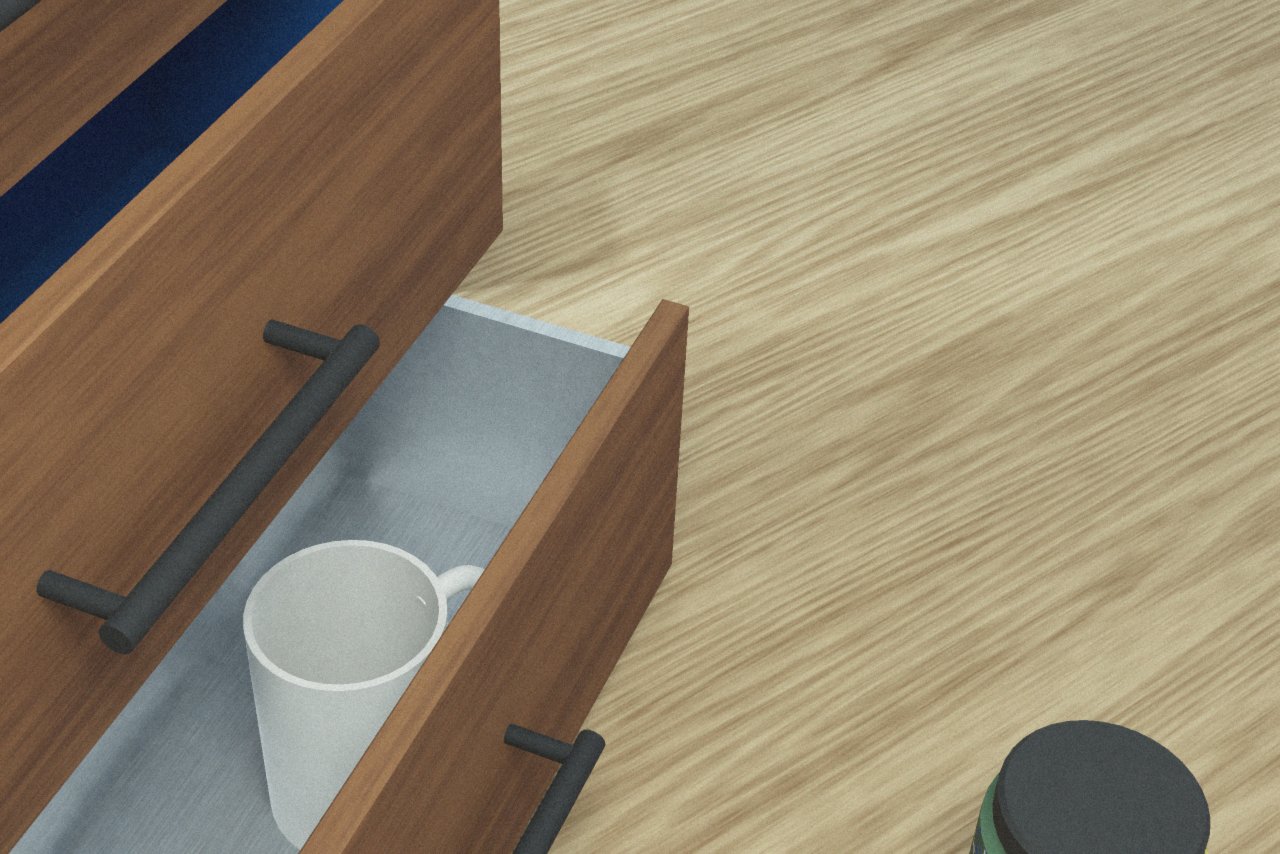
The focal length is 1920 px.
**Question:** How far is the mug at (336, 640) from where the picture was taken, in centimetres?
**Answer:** 77.8 cm.

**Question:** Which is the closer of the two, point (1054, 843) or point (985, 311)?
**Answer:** Point (1054, 843).

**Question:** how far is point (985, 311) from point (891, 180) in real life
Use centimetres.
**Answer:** 12.9 cm.

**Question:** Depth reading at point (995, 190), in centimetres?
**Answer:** 114.0 cm.

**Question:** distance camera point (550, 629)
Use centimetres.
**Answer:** 73.2 cm.

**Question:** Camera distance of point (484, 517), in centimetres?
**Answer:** 90.8 cm.

